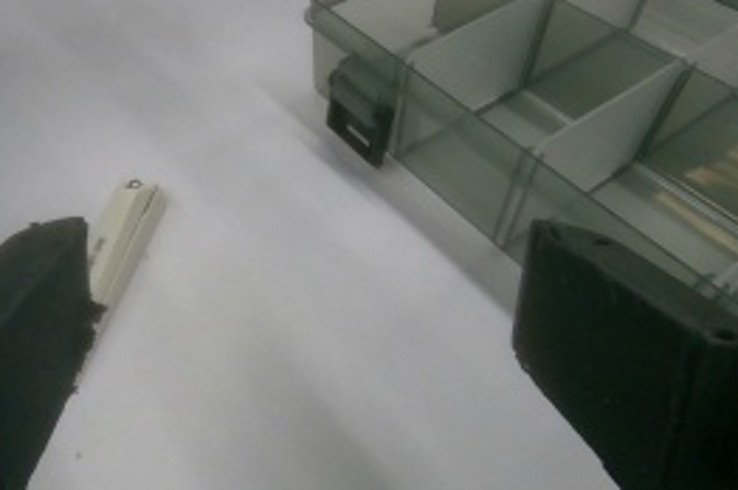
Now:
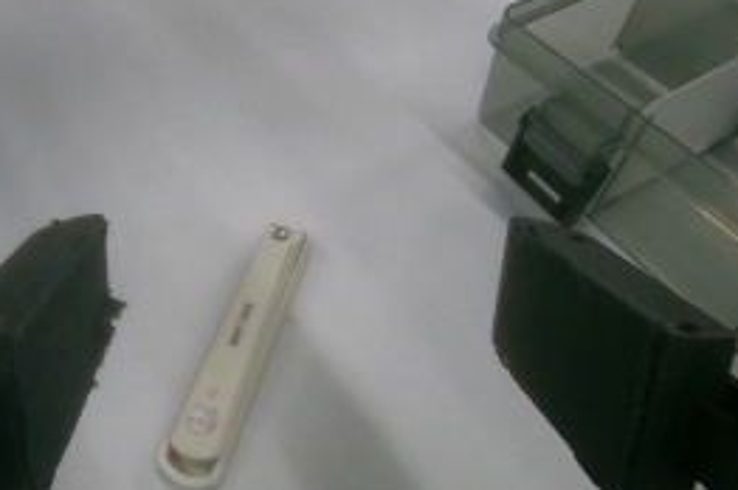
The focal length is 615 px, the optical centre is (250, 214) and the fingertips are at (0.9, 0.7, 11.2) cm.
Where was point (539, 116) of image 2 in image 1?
[341, 76]
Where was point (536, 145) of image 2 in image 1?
[343, 99]
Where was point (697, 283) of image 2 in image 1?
[472, 199]
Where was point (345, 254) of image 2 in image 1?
[194, 202]
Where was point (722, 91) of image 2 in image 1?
[484, 45]
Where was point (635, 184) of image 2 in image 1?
[431, 130]
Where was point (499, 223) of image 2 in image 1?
[329, 172]
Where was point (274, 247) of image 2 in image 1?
[126, 194]
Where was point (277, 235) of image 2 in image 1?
[130, 185]
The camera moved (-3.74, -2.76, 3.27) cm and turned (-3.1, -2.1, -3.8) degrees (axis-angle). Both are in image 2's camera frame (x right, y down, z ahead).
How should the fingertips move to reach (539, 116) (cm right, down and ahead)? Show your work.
In image 1: (341, 76)
Lens distortion: small
Without the rotation = (341, 76) rotated by (3.1, 2.1, 3.8) degrees = (376, 47)
Parallax in x = 376 - 539 = -163 px
Pixels from centre = 376 - 250 = 126 px
Depth = (focal length * move right - pixels from centre * move ahead) / parallax = (615 * (-3.74) - 126 * 3.27) / (-163) = (-2300.1 - 412.02) / (-163) = -2712.12 / (-163) = 16.6 cm
Right of the camera = (x - centre x) * depth / focal length = (539 - 250) * 16.6 / 615 = 7.8 cm
Down from the camera = (y - centre y) * depth / focal length = (116 - 214) * 16.6 / 615 = -2.6 cm
From the fingertips = (right, down, depth) - fingertips = (7.8, -2.6, 16.6) - (0.9, 0.7, 11.2) = (6.9, -3.3, 5.4) cm
Between the fingers? no
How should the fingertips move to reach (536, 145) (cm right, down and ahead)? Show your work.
In image 1: (343, 99)
Lens distortion: small
Without the rotation = (343, 99) rotated by (3.1, 2.1, 3.8) degrees = (376, 71)
Parallax in x = 376 - 536 = -160 px
Pixels from centre = 376 - 250 = 126 px
Depth = (focal length * move right - pixels from centre * move ahead) / parallax = (615 * (-3.74) - 126 * 3.27) / (-160) = (-2300.1 - 412.02) / (-160) = -2712.12 / (-160) = 17.0 cm
Right of the camera = (x - centre x) * depth / focal length = (536 - 250) * 17.0 / 615 = 7.9 cm
Down from the camera = (y - centre y) * depth / focal length = (145 - 214) * 17.0 / 615 = -1.9 cm
From the fingertips = (right, down, depth) - fingertips = (7.9, -1.9, 17.0) - (0.9, 0.7, 11.2) = (7.0, -2.6, 5.8) cm
Between the fingers? no
